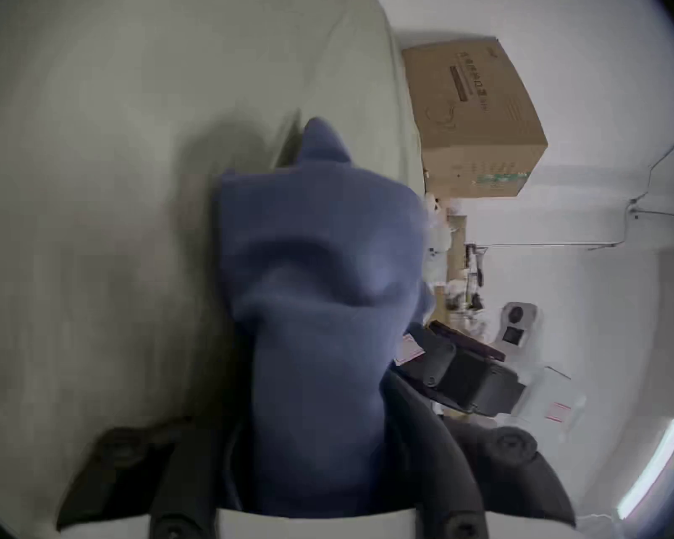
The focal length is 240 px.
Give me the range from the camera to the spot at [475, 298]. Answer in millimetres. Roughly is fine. The spot at [475, 298] is at a depth of 2302 mm.
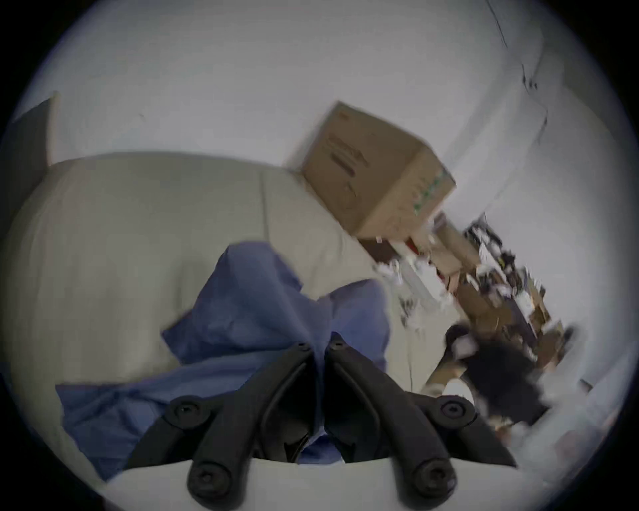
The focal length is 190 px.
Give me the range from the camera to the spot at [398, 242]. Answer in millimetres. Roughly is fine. The spot at [398, 242] is at a depth of 1052 mm.
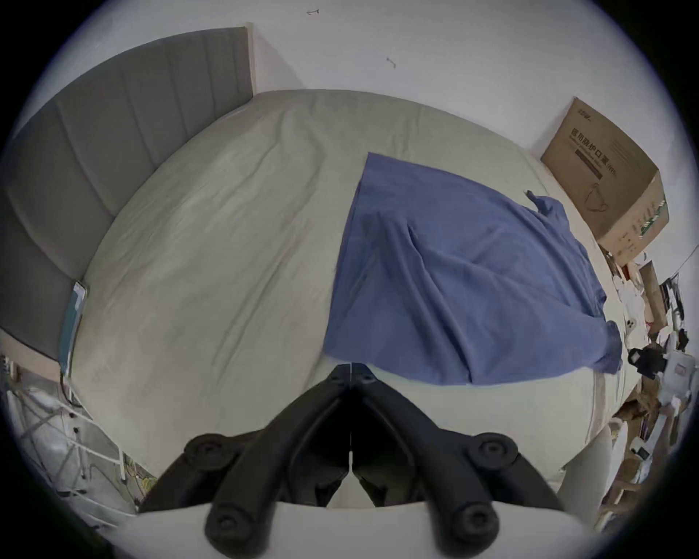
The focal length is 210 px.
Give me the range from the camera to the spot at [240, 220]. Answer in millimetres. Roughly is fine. The spot at [240, 220] is at a depth of 231 mm.
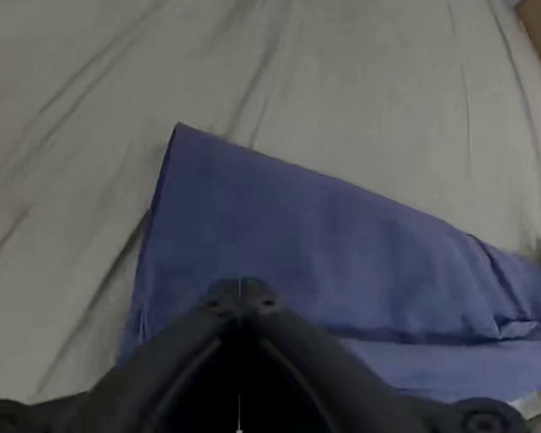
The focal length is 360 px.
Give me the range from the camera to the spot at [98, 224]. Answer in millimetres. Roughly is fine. The spot at [98, 224] is at a depth of 173 mm.
